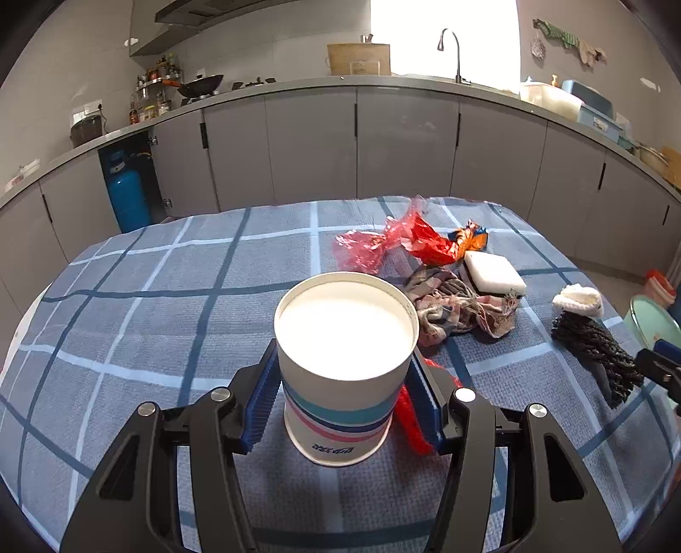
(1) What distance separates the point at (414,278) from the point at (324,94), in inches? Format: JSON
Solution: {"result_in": 41.5}
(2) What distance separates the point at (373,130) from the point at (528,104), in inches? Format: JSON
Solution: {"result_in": 27.9}
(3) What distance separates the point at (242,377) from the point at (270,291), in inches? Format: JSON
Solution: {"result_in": 6.5}
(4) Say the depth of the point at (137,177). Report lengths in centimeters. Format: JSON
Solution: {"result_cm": 121.6}
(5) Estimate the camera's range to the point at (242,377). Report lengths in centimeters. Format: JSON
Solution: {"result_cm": 8.5}
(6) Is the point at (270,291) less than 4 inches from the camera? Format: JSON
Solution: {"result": false}
